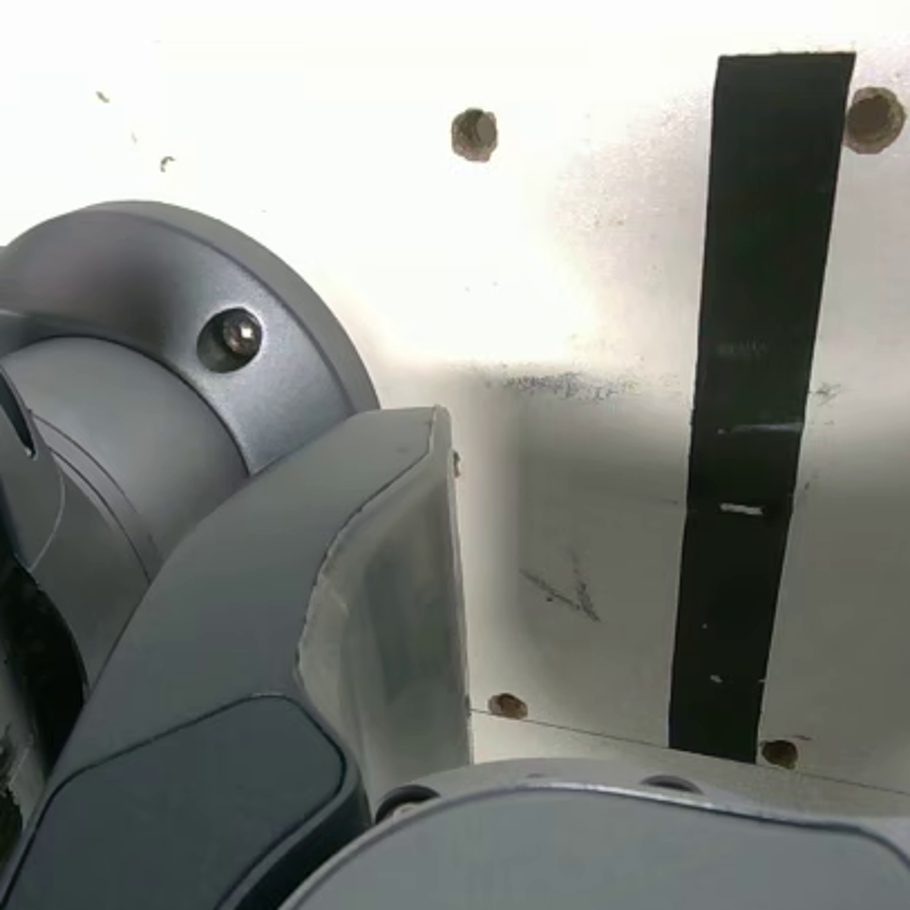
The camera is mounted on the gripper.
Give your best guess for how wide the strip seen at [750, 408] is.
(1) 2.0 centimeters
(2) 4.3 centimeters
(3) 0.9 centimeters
(1) 2.0 centimeters
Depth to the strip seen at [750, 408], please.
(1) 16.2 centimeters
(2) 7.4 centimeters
(1) 16.2 centimeters
